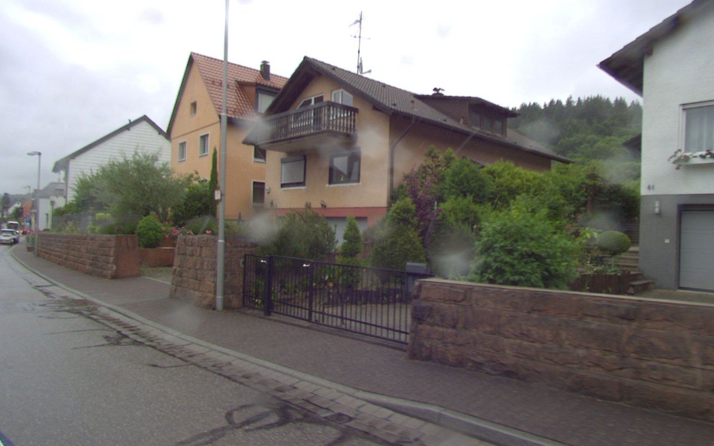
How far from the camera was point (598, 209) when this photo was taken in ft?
55.4

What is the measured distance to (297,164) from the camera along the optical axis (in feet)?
70.4

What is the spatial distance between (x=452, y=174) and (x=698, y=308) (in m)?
7.55

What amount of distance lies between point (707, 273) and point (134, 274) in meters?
16.6

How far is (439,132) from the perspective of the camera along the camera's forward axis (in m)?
19.1

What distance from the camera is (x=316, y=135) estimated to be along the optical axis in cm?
1797

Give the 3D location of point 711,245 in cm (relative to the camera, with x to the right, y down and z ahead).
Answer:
(875, 53, 1121)

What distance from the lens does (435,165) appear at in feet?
52.9

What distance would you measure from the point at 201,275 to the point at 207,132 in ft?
70.1

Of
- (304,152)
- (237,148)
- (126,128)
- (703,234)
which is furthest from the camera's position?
(126,128)

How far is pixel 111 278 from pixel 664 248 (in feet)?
52.7

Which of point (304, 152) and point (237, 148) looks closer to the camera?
point (304, 152)

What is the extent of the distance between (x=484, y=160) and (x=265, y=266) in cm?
1177

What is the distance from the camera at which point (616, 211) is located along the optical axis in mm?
16759

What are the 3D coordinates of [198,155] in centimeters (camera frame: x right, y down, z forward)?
(-1014, -420, 3042)

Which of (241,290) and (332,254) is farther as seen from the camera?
(332,254)

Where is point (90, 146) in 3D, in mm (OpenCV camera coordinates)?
(-22489, -6284, 40465)

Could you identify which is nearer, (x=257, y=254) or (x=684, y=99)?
(x=257, y=254)

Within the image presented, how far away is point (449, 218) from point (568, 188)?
9758mm

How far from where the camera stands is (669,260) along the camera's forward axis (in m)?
11.6

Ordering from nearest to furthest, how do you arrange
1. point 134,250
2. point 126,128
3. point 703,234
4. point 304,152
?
point 703,234 < point 134,250 < point 304,152 < point 126,128

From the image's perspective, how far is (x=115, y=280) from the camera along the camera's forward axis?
14869mm

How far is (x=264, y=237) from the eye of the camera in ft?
34.7
